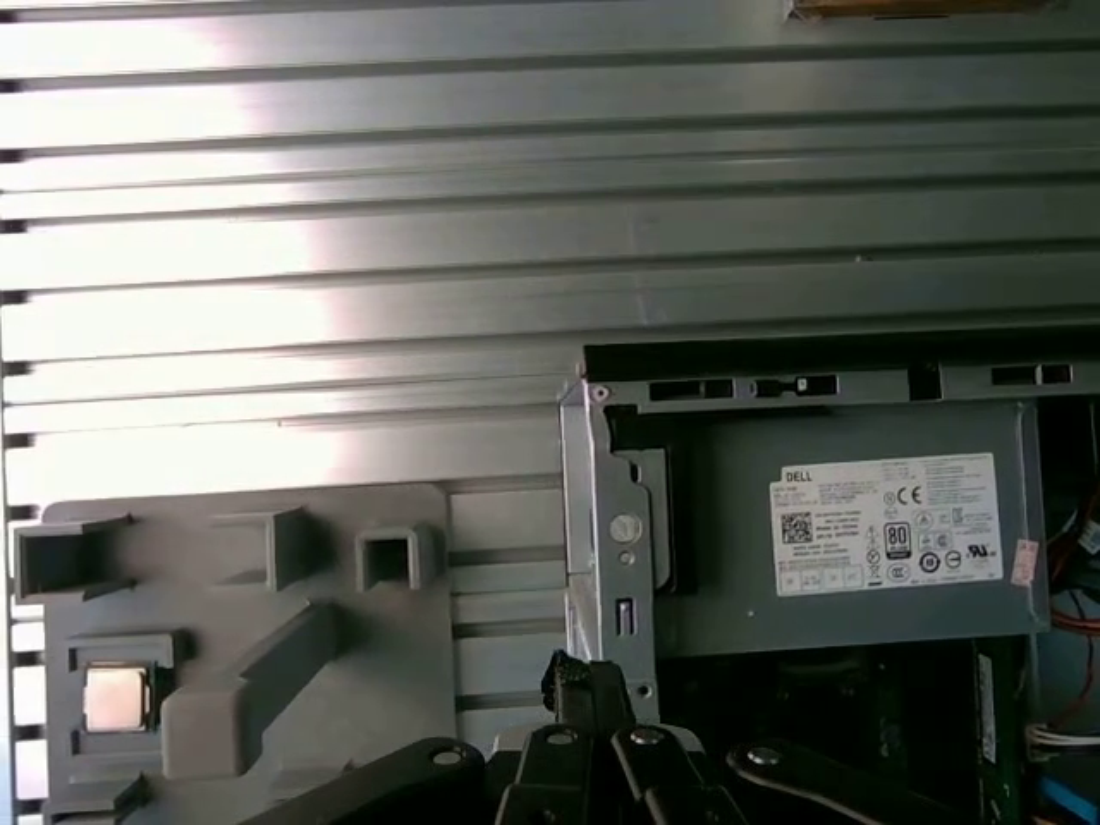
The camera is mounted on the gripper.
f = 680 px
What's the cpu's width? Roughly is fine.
Probably around 0.03 metres.

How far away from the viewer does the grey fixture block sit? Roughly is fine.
Close to 0.37 metres.

